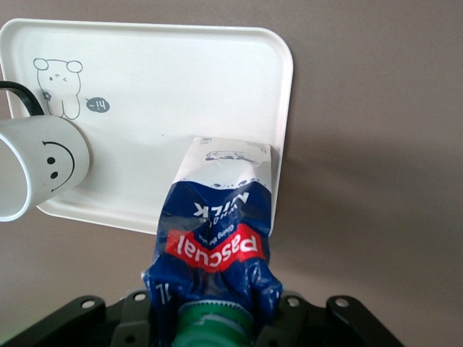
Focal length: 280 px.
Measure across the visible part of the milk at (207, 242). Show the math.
Actual size ≈ 4.7 cm
Edge pixels: (155, 242), (268, 242)
Size in pixels = 268 − 155 = 113 px
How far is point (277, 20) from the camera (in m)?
0.24
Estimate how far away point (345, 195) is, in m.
0.28
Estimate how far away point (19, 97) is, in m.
0.29
